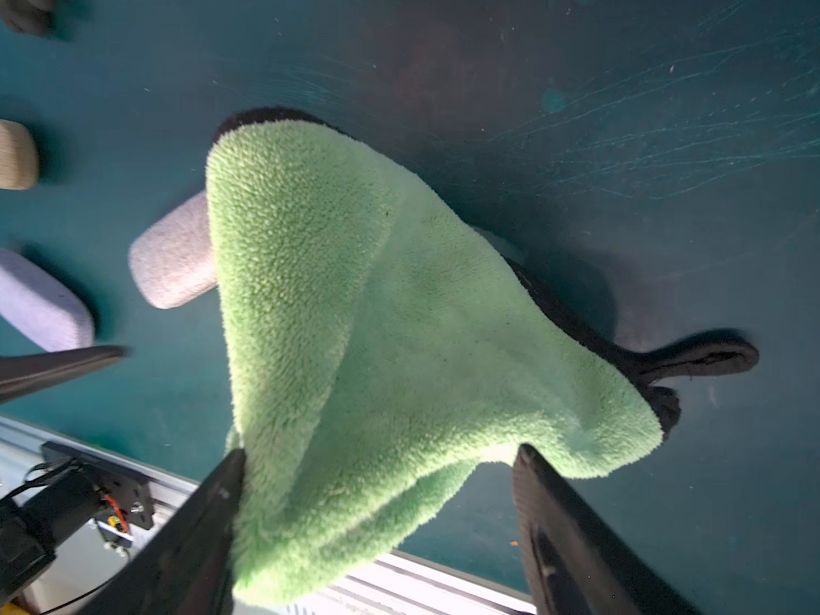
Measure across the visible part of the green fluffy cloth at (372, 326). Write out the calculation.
Real size ~ 12.4 cm
Edges: (289, 119), (444, 502)
Size in the image = sqrt((444 - 289)**2 + (502 - 119)**2) = 413 px
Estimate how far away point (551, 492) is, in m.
0.075
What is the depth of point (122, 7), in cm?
29.2
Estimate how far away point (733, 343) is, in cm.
19.4
